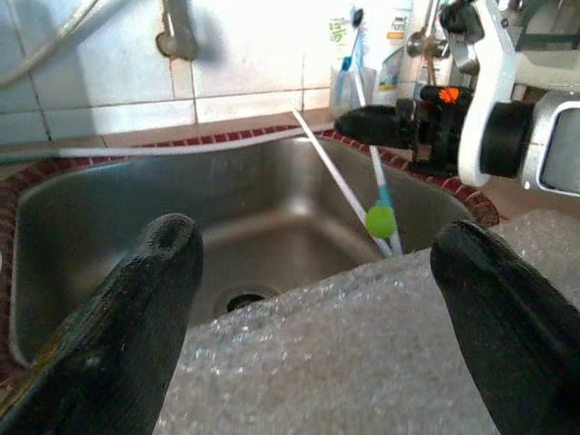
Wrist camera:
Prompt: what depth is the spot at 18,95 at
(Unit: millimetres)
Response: about 416 millimetres

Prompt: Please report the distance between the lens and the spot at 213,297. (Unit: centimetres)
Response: about 45.5 centimetres

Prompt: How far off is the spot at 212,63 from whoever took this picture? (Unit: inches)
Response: about 20.5 inches

